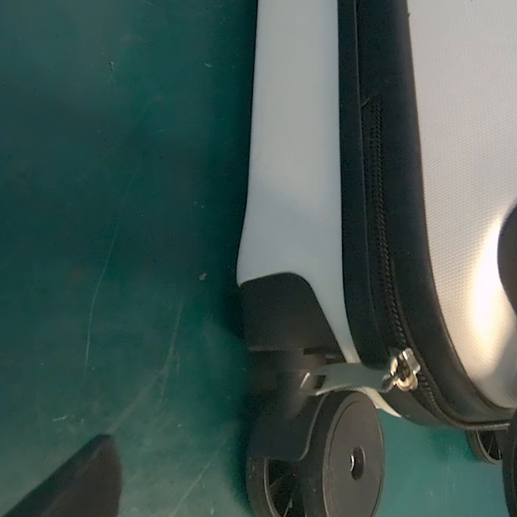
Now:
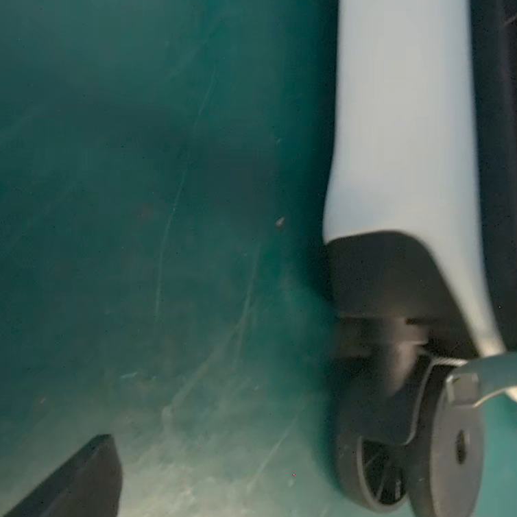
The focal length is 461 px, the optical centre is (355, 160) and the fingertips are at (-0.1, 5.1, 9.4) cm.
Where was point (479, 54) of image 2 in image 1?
[347, 132]
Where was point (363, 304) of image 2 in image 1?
[267, 338]
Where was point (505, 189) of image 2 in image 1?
[358, 237]
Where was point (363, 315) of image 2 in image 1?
[267, 348]
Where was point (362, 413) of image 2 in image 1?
[266, 436]
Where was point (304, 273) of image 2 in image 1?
[224, 321]
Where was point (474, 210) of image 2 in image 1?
[339, 253]
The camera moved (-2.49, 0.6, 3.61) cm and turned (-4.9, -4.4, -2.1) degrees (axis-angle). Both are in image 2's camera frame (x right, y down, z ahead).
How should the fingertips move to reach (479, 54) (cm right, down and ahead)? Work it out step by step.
Same point in image 1: (347, 132)
Lens distortion: small
Corrected for the turn = (347, 132) rotated by (4.9, 4.4, 2.1) degrees = (384, 92)
Disparity in x = 384 - 479 = -95 px
Pixels from centre = 384 - 355 = 29 px
Depth = (focal length × move right - pixels from centre × move ahead) / disparity = (461 × (-2.49) - 29 × 3.61) / (-95) = (-1147.89 - 104.69) / (-95) = -1252.58 / (-95) = 13.2 cm
Right of the camera ≈ 3.6 cm
Down from the camera ≈ -2.9 cm
From the fingertips = (right, down, depth) - fingertips = (3.6, -2.9, 13.2) - (-0.1, 5.1, 9.4) = (3.7, -8.0, 3.8) cm
If I closed now, would that point be between the fingertips? no
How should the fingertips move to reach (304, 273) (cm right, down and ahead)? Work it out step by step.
Same point in image 1: (224, 321)
Lens distortion: small
Corrected for the turn = (224, 321) rotated by (4.9, 4.4, 2.1) degrees = (259, 271)
Disparity in x = 259 - 304 = -45 px
Pixels from centre = 259 - 355 = -96 px
Depth = (focal length × move right - pixels from centre × move ahead) / disparity = (461 × (-2.49) - (-96) × 3.61) / (-45) = (-1147.89 - (-346.56)) / (-45) = -801.33 / (-45) = 17.8 cm
Right of the camera ≈ -2.0 cm
Down from the camera ≈ 4.1 cm
From the fingertips = (right, down, depth) - fingertips = (-2.0, 4.1, 17.8) - (-0.1, 5.1, 9.4) = (-1.9, -1.0, 8.4) cm
If I closed now, would that point be between the fingertips? no
